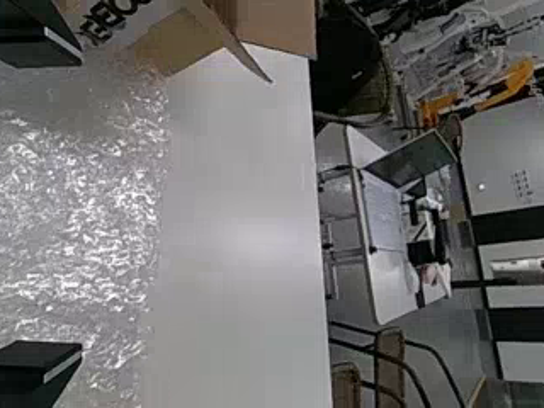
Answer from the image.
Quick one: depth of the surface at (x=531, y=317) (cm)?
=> It's about 794 cm away.
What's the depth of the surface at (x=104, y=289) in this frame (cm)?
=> About 27 cm from the camera.
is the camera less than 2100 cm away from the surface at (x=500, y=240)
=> Yes
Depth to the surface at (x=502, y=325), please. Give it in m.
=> 8.15 m from the camera.
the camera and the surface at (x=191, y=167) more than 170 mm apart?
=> Yes
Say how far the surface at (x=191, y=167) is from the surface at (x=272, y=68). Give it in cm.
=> Best guess: 26 cm.
